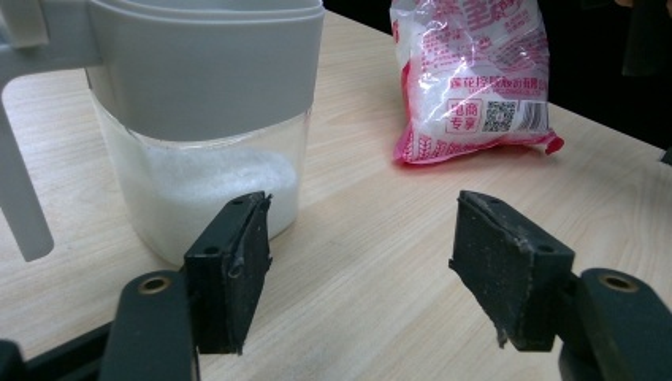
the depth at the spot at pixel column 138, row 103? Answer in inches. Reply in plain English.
Looking through the camera, the spot at pixel column 138, row 103 is about 4 inches away.

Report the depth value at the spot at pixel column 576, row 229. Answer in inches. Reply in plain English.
From the viewpoint of this photo, the spot at pixel column 576, row 229 is 9 inches away.

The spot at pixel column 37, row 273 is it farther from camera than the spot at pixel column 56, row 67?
yes

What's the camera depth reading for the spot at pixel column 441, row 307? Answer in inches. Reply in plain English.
The camera is separated from the spot at pixel column 441, row 307 by 6 inches.

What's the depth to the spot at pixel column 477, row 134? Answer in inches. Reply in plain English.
Along the camera's viewing axis, the spot at pixel column 477, row 134 is 10 inches out.

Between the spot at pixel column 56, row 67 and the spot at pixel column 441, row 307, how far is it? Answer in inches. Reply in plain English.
The distance separating the spot at pixel column 441, row 307 and the spot at pixel column 56, row 67 is roughly 7 inches.

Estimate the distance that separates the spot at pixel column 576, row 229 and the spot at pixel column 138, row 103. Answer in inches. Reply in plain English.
The actual distance between the spot at pixel column 576, row 229 and the spot at pixel column 138, row 103 is close to 10 inches.

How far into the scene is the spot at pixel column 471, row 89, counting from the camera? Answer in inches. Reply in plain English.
From where the picture was taken, the spot at pixel column 471, row 89 is about 10 inches away.

